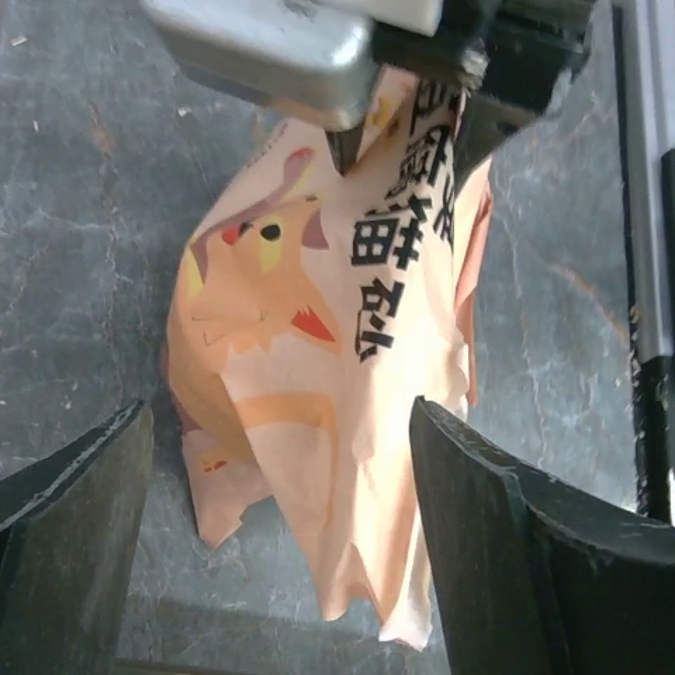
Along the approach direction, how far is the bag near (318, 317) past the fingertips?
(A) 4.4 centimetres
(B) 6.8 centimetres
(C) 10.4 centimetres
(B)
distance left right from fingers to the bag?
1.3 centimetres to the right
